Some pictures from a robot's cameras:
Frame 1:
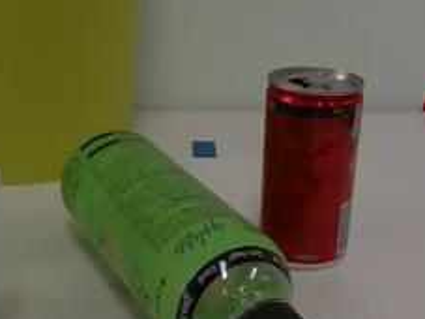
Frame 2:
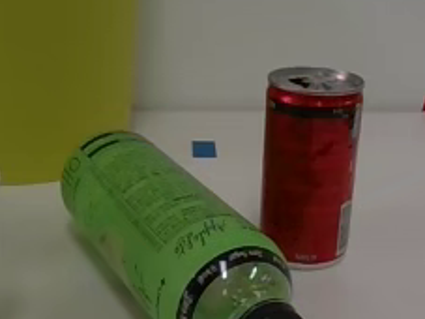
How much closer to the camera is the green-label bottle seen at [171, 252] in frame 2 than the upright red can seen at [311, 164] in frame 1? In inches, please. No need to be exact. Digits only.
3
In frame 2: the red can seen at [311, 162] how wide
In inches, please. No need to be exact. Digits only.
2
